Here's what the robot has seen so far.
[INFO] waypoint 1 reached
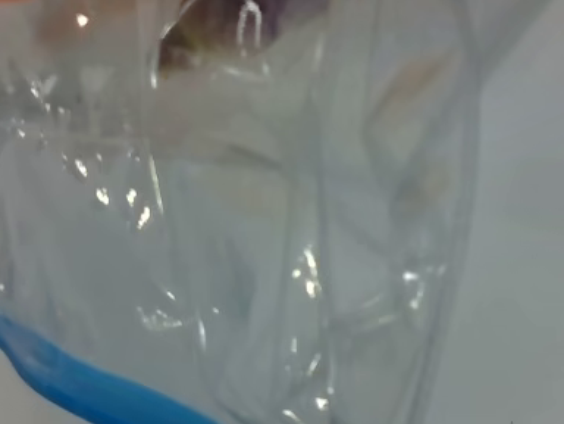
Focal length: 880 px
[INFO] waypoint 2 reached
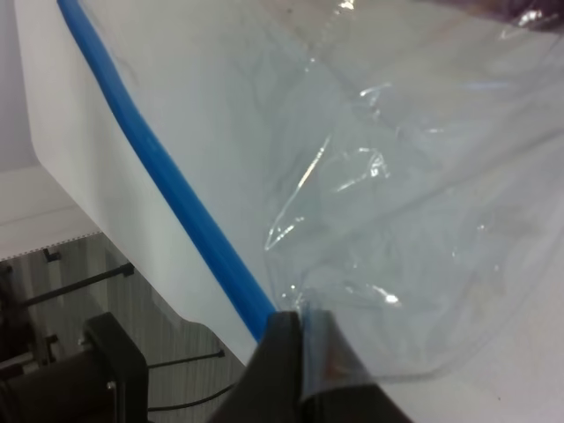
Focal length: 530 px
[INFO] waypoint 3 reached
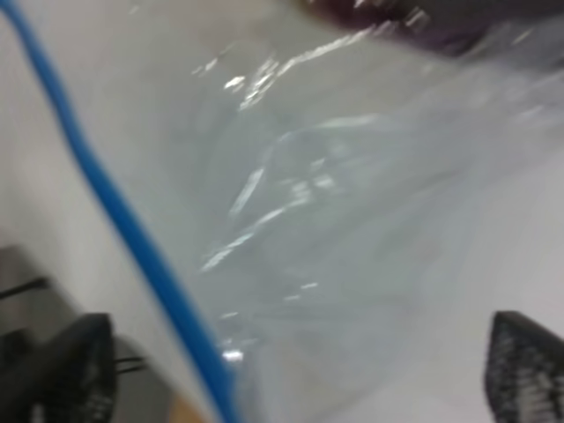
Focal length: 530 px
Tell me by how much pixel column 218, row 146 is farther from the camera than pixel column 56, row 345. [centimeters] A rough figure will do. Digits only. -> 21
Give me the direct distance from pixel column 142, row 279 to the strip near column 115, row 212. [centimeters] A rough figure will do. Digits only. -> 6
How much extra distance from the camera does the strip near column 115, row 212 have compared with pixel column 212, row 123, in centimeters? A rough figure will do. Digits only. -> 10
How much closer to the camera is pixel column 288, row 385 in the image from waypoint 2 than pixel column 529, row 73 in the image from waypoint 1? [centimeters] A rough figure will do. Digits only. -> 11
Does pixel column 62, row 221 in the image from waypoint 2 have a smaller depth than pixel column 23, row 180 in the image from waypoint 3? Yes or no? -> No.
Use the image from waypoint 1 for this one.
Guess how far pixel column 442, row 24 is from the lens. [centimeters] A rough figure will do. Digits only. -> 21
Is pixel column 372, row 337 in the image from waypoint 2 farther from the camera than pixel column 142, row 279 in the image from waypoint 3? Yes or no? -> No.
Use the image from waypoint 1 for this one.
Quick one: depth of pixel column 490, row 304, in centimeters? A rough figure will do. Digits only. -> 22
